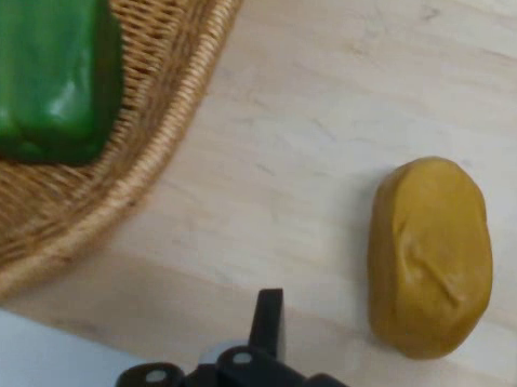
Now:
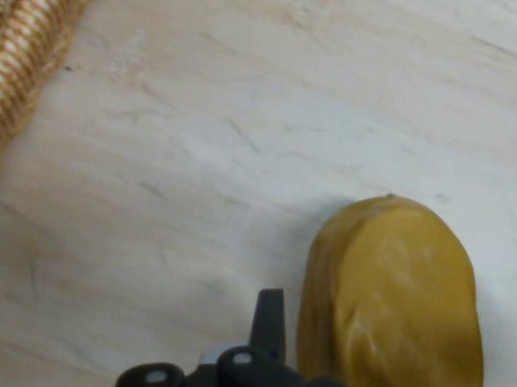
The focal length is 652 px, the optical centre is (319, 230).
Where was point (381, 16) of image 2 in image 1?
[415, 41]
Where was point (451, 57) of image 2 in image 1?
[468, 65]
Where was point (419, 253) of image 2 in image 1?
[445, 188]
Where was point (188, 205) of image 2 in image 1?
[289, 178]
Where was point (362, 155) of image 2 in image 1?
[407, 137]
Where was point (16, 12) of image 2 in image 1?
[195, 53]
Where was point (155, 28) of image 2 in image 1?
[260, 62]
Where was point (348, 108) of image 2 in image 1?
[395, 106]
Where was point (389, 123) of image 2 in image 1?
[425, 114]
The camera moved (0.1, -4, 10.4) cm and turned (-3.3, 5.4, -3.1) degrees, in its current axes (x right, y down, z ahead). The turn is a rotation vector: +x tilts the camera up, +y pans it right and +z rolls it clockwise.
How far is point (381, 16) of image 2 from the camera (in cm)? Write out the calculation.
Match in image 1: (415, 41)
Lens distortion: small
Without the rotation = (415, 41) rotated by (3.3, -5.4, 3.1) degrees = (365, 6)
Disparity in x = 365 - 381 = -16 px
Pixels from centre = 365 - 319 = 46 px
Depth = (focal length * move right - pixels from centre * move ahead) / disparity = (652 * 0.1 - 46 * 10.4) / (-16) = (65.2 - 478.4) / (-16) = -413.2 / (-16) = 25.8 cm
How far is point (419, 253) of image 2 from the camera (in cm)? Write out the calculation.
Match in image 1: (445, 188)
Lens distortion: small
Without the rotation = (445, 188) rotated by (3.3, -5.4, 3.1) degrees = (386, 156)
Disparity in y = 156 - 253 = -97 px
Pixels from centre = 156 - 230 = -74 px
Depth = (focal length * move down - pixels from centre * move ahead) / disparity = (652 * (-4) - (-74) * 10.4) / (-97) = (-2608 - (-769.6)) / (-97) = -1838.4 / (-97) = 19.0 cm
